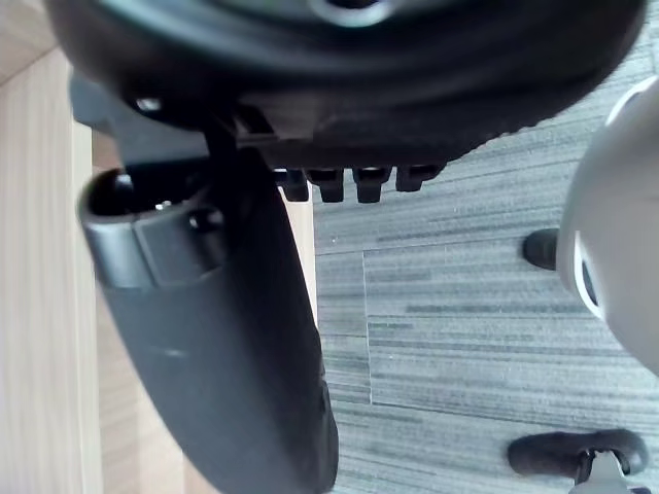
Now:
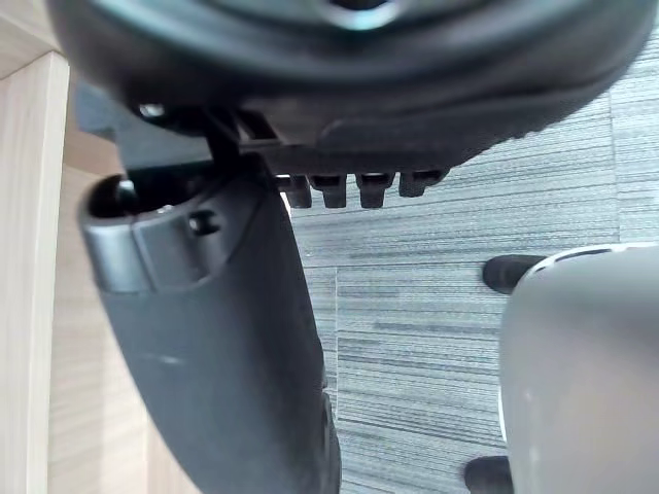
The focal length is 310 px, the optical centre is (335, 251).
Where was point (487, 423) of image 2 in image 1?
[531, 401]
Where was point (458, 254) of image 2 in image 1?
[494, 231]
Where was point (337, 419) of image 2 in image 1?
[372, 404]
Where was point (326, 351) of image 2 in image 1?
[357, 337]
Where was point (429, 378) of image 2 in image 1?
[467, 359]
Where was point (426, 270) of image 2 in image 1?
[460, 249]
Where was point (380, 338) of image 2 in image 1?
[413, 321]
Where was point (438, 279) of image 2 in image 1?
[472, 258]
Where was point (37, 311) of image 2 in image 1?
[80, 310]
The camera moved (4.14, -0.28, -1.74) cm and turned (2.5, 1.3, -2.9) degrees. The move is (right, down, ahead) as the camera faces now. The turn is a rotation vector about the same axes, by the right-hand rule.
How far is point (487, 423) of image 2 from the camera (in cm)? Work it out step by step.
Match in image 1: (531, 401)
Lens distortion: small
Corrected for the turn = (531, 401) rotated by (-2.5, -1.3, 2.9) degrees = (517, 426)
Parallax in x = 517 - 487 = 30 px
Pixels from centre = 517 - 335 = 182 px
Depth = (focal length × move right - pixels from centre × move ahead) / parallax = (310 × 4.14 - 182 × (-1.74)) / 30 = (1283.4 - (-316.68)) / 30 = 1600.08 / 30 = 53.3 cm
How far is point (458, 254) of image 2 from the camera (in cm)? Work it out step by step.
Match in image 1: (494, 231)
Lens distortion: small
Corrected for the turn = (494, 231) rotated by (-2.5, -1.3, 2.9) degrees = (485, 252)
Parallax in x = 485 - 458 = 27 px
Pixels from centre = 485 - 335 = 150 px
Depth = (focal length × move right - pixels from centre × move ahead) / parallax = (310 × 4.14 - 150 × (-1.74)) / 27 = (1283.4 - (-261)) / 27 = 1544.4 / 27 = 57.2 cm
